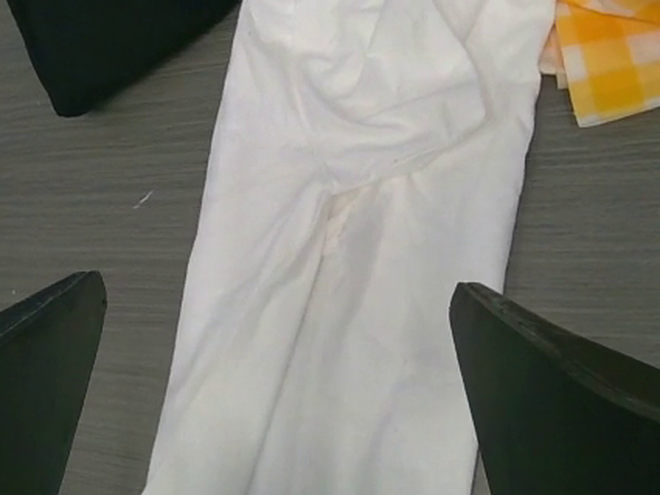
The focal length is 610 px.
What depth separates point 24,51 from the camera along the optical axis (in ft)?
1.95

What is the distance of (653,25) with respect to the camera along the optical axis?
0.39 m

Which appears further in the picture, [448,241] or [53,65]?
[53,65]

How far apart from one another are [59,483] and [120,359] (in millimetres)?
389

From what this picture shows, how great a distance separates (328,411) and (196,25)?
334 mm

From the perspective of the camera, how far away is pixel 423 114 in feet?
1.40

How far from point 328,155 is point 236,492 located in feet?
0.81

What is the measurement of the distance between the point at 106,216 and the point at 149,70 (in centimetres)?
13.7

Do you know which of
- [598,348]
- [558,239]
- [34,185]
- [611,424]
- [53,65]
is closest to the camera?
[611,424]

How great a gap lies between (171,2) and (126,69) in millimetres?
70

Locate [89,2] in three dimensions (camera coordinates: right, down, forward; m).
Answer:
(-0.208, -0.212, 0.500)

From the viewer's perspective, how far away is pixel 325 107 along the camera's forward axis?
1.473ft

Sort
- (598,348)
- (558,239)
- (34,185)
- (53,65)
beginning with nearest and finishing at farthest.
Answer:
(598,348) → (558,239) → (53,65) → (34,185)

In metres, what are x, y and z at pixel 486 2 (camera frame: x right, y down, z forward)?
(0.106, -0.167, 0.413)

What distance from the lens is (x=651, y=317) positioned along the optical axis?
371 mm

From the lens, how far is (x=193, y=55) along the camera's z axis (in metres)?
0.52

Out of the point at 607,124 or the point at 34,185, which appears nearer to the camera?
the point at 607,124

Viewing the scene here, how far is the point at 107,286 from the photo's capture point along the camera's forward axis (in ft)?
1.66

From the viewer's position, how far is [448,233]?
16.48 inches

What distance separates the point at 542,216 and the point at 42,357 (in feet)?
1.15

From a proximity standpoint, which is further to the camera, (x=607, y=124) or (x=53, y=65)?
(x=53, y=65)

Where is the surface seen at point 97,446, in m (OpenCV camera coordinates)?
(-0.189, 0.161, 0.484)

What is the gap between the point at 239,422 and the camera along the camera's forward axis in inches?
17.00
